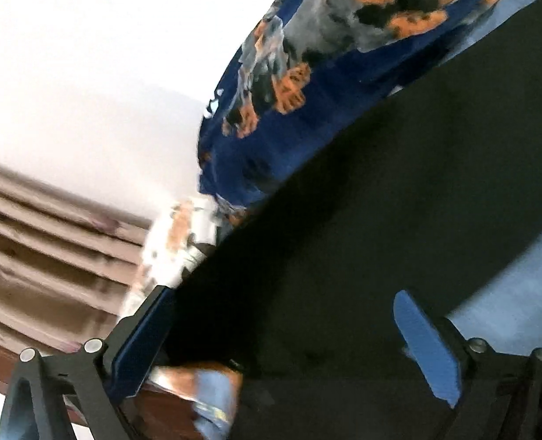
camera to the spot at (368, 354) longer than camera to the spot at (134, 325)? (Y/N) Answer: Y.
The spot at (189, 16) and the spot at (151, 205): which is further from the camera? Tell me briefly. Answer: the spot at (151, 205)
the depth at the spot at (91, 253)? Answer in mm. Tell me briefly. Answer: I'd estimate 909 mm.
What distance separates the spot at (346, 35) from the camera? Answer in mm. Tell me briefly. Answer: Maybe 227 mm.
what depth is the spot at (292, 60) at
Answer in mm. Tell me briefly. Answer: It's roughly 289 mm from the lens.
